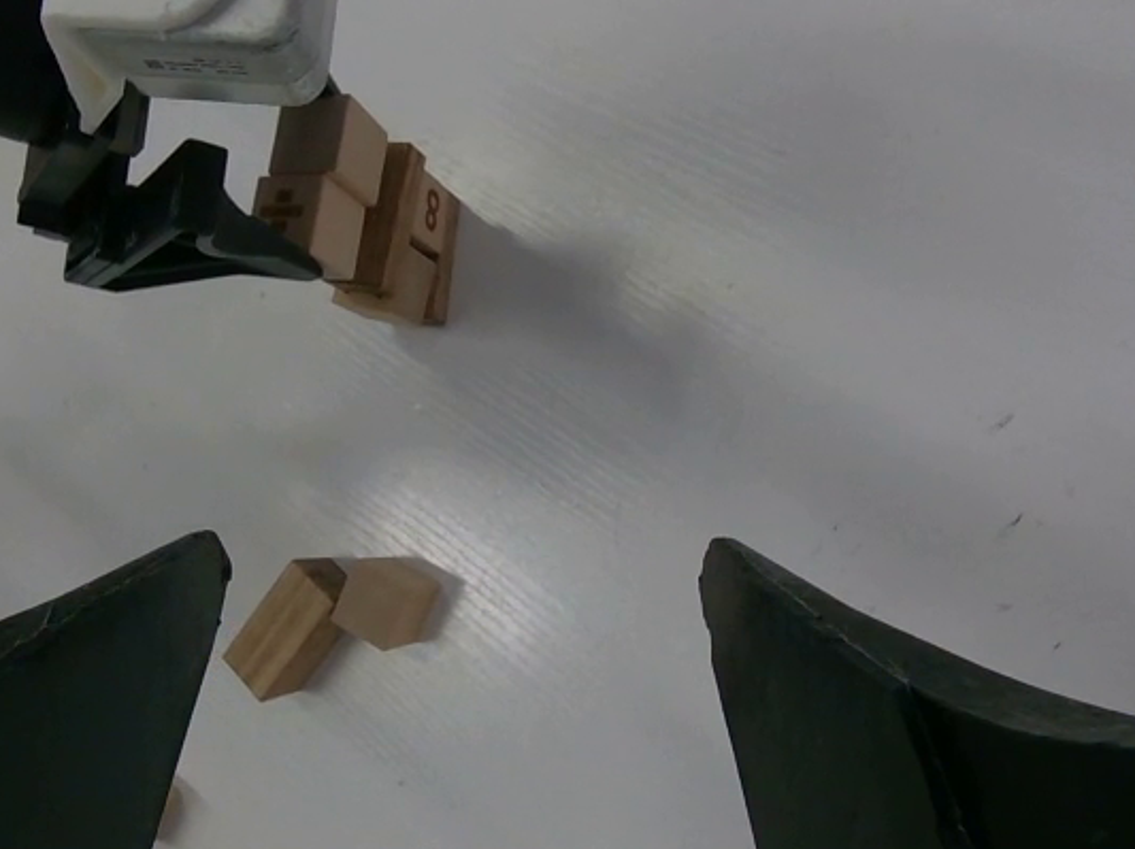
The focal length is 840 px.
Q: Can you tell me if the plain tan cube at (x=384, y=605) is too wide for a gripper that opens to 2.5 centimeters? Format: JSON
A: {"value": true}
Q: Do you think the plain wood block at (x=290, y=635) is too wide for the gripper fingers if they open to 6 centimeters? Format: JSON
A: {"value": false}
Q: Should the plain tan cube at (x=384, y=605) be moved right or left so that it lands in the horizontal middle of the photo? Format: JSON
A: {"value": "right"}
